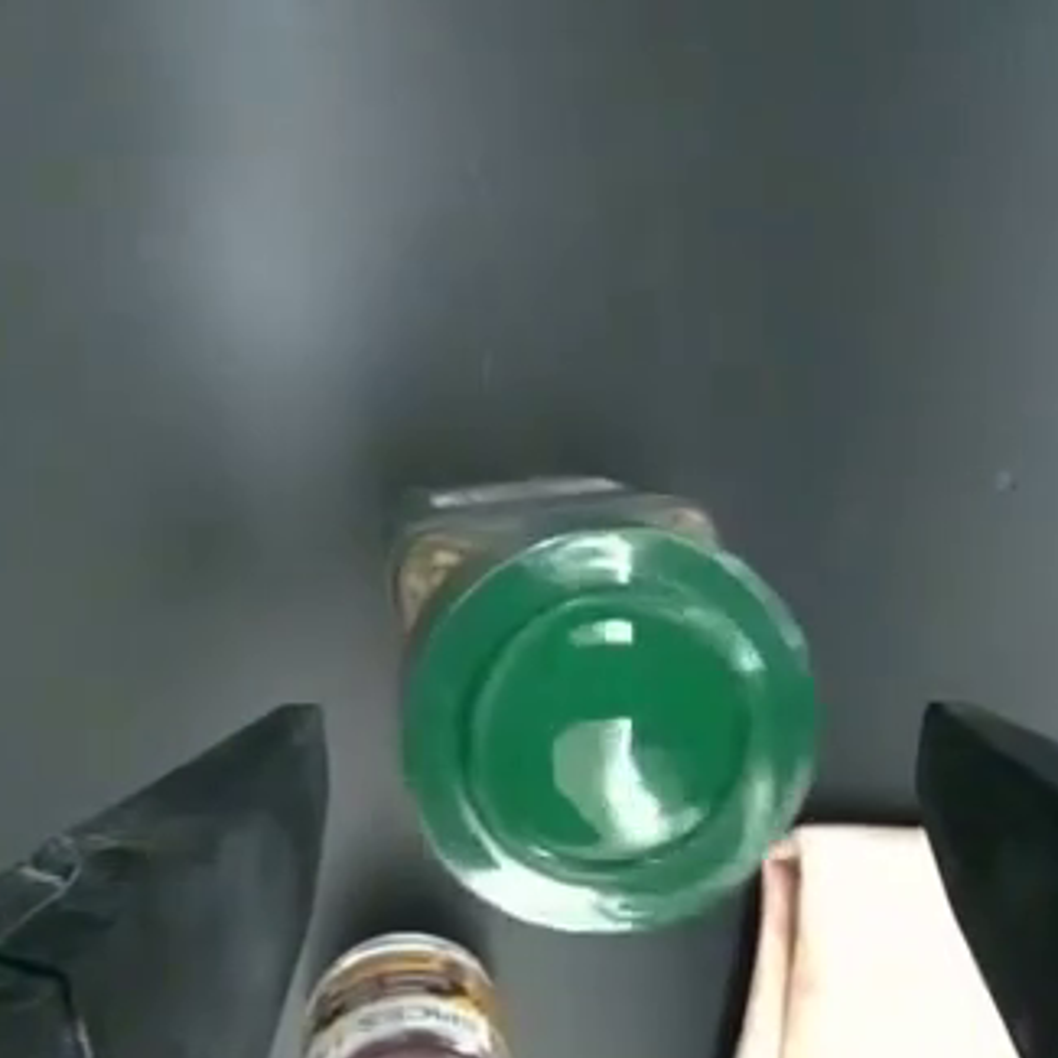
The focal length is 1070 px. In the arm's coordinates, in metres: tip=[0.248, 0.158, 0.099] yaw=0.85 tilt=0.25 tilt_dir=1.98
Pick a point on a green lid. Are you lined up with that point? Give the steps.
Green lid: pixel (603, 721)
Going straight down, the gripper lands at: (641, 750)
Offset right in the image: about -0.004 m
Offset up in the image: about 0.003 m
Image right, in the arm's axes = (cos(yaw), sin(yaw)) = (cos(0.85), sin(0.85)) = (0.660, 0.751)
Image up, in the arm's axes = (-sin(yaw), cos(yaw)) = (-0.751, 0.660)
Move = offset right * image right + offset up * image up = -0.004 * (0.660, 0.751) + 0.003 * (-0.751, 0.660) = (-0.005, -0.001) m
Target = tip + move = (0.248, 0.158) + (-0.005, -0.001) = (0.243, 0.157) m
Length of the move = sqrt((-0.005)^2 + (-0.001)^2) = 0.005 m
Lined up (within 0.02 m)? 0.005 < 0.02, so yes
